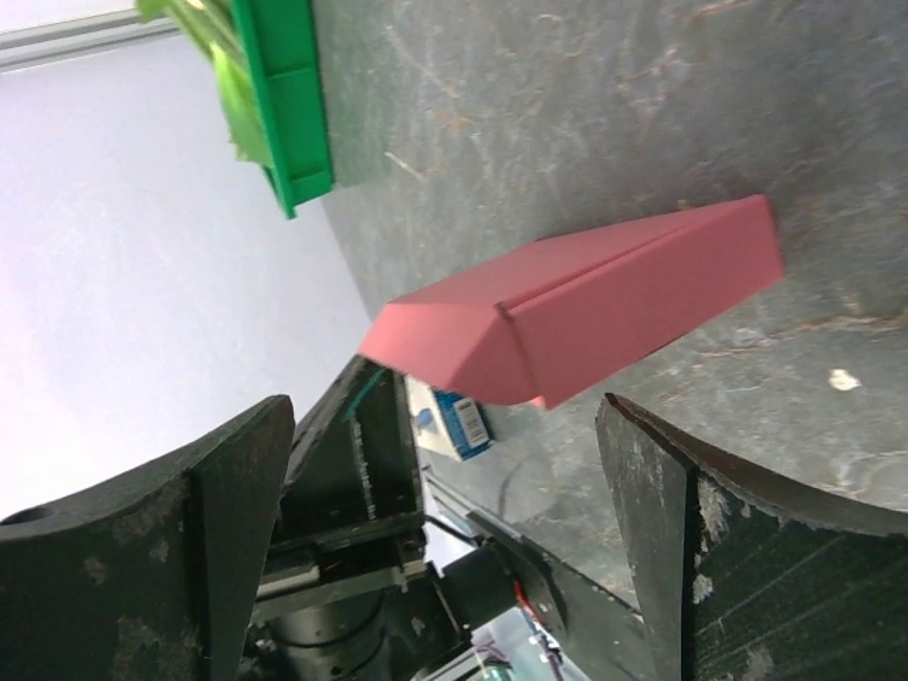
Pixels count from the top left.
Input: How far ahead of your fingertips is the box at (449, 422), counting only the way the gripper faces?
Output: 5.7 inches
